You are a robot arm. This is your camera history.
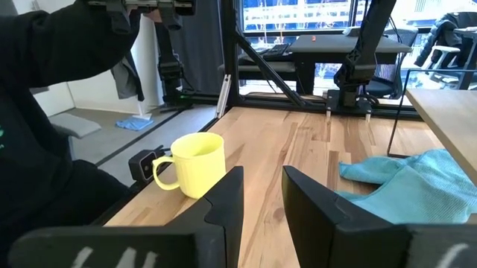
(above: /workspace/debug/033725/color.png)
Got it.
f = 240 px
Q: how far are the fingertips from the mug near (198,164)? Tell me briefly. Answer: Distance from the fingertips to the mug near (198,164): 270 mm.
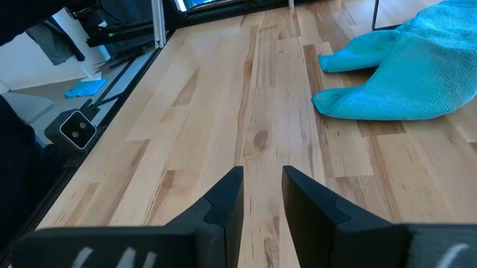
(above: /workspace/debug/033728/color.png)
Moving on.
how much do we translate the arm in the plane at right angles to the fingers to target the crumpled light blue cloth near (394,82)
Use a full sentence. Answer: The horizontal and vertical correction to target the crumpled light blue cloth near (394,82) is 159 mm to the right and 16 mm up.
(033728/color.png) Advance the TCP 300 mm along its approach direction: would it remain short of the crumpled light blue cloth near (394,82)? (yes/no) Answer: No.
